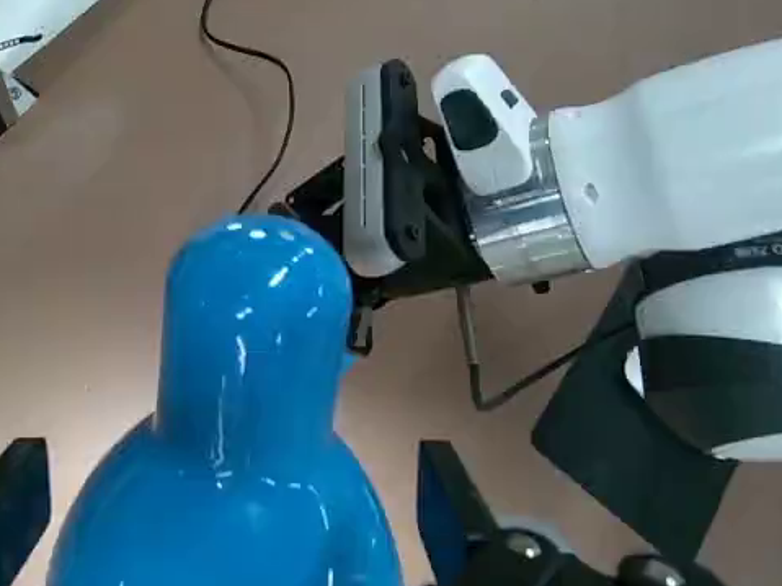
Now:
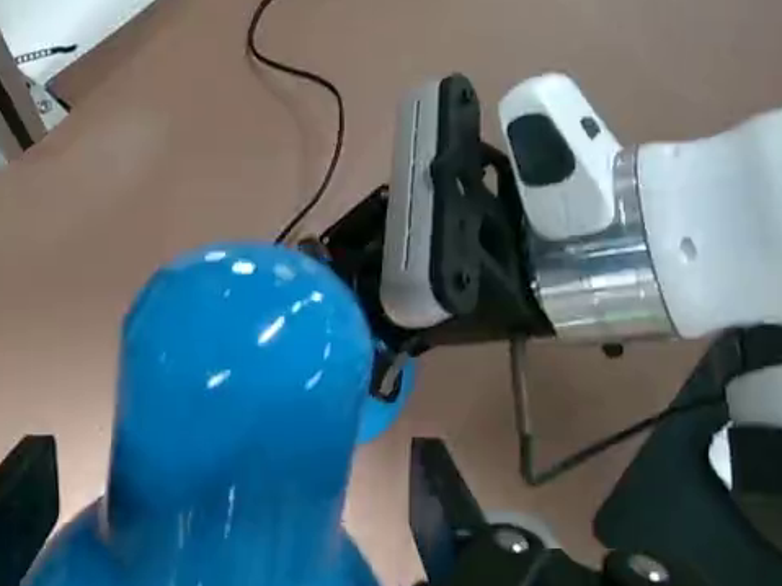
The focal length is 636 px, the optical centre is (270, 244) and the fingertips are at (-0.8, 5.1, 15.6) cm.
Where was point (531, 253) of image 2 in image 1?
[467, 209]
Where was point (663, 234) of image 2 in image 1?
[572, 183]
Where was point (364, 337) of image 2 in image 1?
[345, 279]
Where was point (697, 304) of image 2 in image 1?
[603, 239]
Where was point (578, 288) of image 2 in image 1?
[508, 235]
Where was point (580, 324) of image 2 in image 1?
[512, 265]
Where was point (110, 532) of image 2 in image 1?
[164, 432]
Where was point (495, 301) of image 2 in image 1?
[441, 250]
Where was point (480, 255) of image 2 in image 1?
[426, 212]
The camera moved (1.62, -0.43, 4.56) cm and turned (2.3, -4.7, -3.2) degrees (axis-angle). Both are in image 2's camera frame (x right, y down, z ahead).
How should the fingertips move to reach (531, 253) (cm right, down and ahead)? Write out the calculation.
In image 1: (467, 209)
Lens distortion: small
With the camera's turn undone = (467, 209) rotated by (-2.3, 4.7, 3.2) degrees = (527, 247)
Parallax in y = 247 - 253 = -6 px, too small to triangulate
Depth by eye ≈ 28.5 cm
Right of the camera = (x - centre x) * depth / focal length = (531 - 270) * 28.5 / 636 = 11.7 cm
Down from the camera = (y - centre y) * depth / focal length = (253 - 244) * 28.5 / 636 = 0.4 cm
From the fingertips = (right, down, depth) - fingertips = (11.7, 0.4, 28.5) - (-0.8, 5.1, 15.6) = (12.5, -4.7, 12.9) cm
Is that point where the fingertips would close? no
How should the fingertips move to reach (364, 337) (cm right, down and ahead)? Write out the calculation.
In image 1: (345, 279)
Lens distortion: small
With the camera's turn undone = (345, 279) rotated by (-2.3, 4.7, 3.2) degrees = (396, 311)
Parallax in x = 396 - 364 = 32 px
Pixels from centre = 396 - 270 = 126 px
Depth = (focal length * move right - pixels from centre * move ahead) / parallax = (636 * 1.62 - 126 * 4.56) / 32 = (1030.32 - 574.56) / 32 = 455.76 / 32 = 14.2 cm
Right of the camera = (x - centre x) * depth / focal length = (364 - 270) * 14.2 / 636 = 2.1 cm
Down from the camera = (y - centre y) * depth / focal length = (337 - 244) * 14.2 / 636 = 2.1 cm
From the fingertips = (right, down, depth) - fingertips = (2.1, 2.1, 14.2) - (-0.8, 5.1, 15.6) = (2.9, -3.0, -1.4) cm
Is that point where the fingertips would close? no
